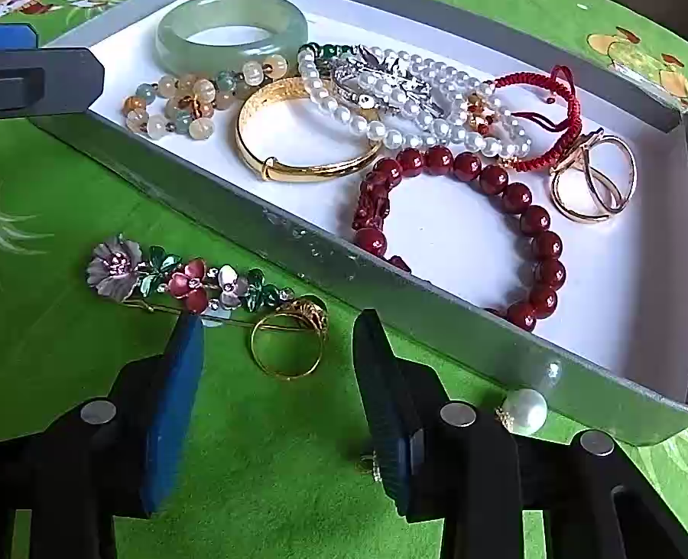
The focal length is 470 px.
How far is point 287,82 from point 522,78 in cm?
11.2

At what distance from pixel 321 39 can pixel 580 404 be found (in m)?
0.216

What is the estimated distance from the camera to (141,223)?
0.509ft

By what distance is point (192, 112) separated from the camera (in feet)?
0.571

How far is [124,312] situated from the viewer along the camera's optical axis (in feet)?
0.443

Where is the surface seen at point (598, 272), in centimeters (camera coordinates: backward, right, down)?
(-16.3, 9.8, 0.1)

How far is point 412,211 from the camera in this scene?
0.553 feet

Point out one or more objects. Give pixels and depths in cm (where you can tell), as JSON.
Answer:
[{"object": "gold bangle", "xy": [302, 133]}, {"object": "red cord bracelet", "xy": [543, 102]}, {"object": "gold ring", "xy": [287, 343]}, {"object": "pearl earring", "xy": [525, 408], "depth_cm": 12.2}, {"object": "pearl strand", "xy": [428, 102]}, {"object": "flower brooch", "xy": [183, 274], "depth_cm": 13.6}]

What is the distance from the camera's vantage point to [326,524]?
109mm

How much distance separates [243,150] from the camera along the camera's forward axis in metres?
0.169

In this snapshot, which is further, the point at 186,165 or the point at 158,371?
the point at 186,165

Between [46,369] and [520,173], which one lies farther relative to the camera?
[520,173]

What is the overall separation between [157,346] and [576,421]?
130 mm

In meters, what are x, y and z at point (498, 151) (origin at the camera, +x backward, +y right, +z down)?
(-0.175, 0.062, -0.049)

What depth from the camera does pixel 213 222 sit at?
0.148 metres

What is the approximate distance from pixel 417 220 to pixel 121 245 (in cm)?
10.1

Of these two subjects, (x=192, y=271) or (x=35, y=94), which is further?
(x=192, y=271)

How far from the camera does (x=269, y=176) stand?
167 millimetres
